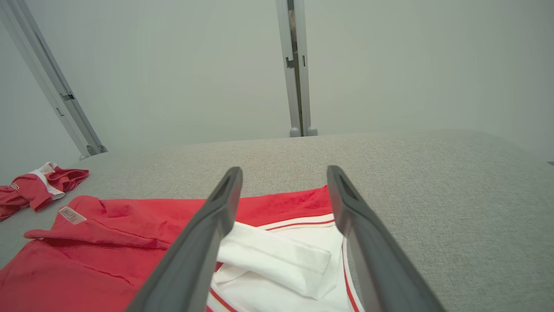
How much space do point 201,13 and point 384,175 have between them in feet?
2.534

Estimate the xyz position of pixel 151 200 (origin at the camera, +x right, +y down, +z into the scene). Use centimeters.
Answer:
(-19.0, 7.0, 32.1)

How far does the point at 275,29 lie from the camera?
27.97 inches

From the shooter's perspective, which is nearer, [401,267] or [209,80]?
[401,267]

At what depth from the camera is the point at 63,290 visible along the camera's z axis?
220 millimetres

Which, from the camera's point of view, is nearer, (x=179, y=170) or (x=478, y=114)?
(x=179, y=170)

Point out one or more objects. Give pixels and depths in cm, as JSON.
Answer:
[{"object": "white sleeve", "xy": [277, 260], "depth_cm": 19.9}]

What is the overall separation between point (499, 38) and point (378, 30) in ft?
1.179

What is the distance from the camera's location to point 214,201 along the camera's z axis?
3.32 inches

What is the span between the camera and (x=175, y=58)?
805 mm

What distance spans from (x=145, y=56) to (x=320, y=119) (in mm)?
726

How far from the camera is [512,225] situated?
8.78 inches

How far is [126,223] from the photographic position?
271 mm

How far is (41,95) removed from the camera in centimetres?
77.9

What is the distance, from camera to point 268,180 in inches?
13.59

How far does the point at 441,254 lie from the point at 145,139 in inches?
44.89

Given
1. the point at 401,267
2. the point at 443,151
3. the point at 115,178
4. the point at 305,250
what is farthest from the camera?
the point at 115,178

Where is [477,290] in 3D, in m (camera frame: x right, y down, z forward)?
(0.176, 0.119, 0.177)
